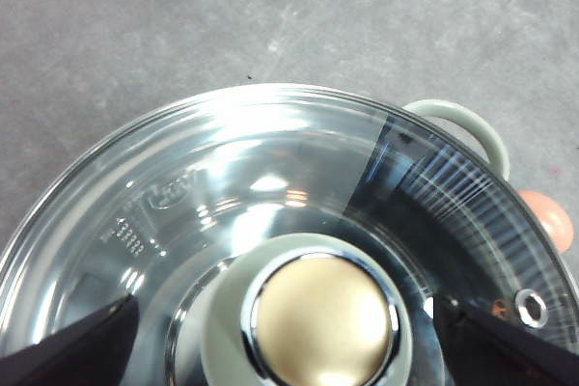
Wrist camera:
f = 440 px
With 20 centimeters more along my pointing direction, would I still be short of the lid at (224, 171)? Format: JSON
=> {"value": false}
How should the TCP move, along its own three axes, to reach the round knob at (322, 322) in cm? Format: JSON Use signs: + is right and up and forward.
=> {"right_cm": 1.1, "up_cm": -0.2, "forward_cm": -0.6}
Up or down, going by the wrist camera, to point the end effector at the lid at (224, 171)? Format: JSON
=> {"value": "up"}
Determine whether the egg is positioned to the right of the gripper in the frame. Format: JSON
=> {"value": true}
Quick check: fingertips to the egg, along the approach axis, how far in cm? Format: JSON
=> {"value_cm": 18.8}
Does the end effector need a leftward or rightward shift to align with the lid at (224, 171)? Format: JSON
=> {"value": "left"}
